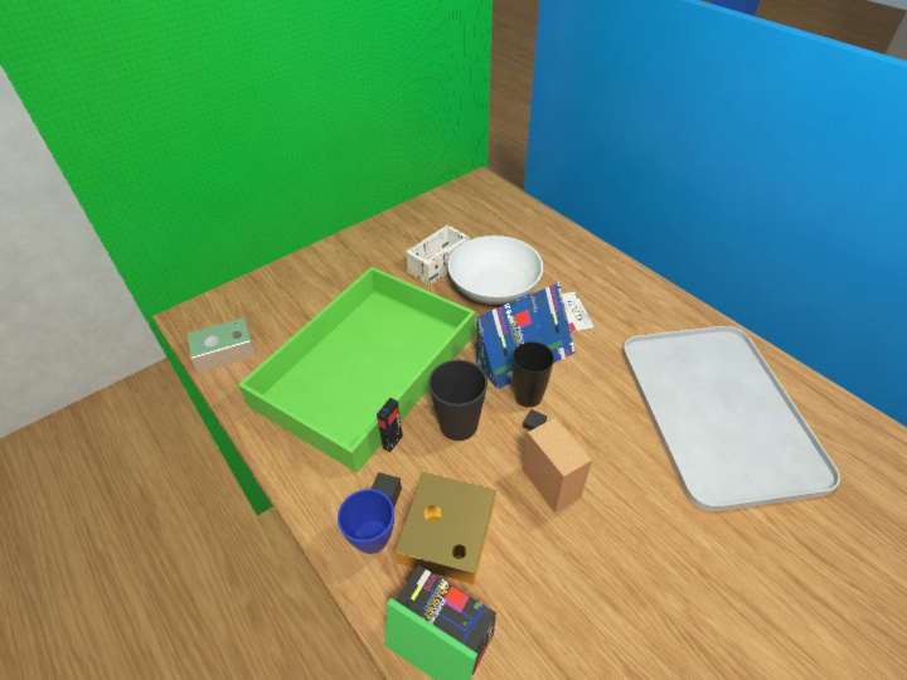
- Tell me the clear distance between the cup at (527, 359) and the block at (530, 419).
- 0.010 m
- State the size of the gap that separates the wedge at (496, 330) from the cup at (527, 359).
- 0.012 m
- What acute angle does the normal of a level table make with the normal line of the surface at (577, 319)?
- 0°
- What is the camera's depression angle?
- 47°
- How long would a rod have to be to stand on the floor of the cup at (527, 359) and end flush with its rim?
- 0.083 m
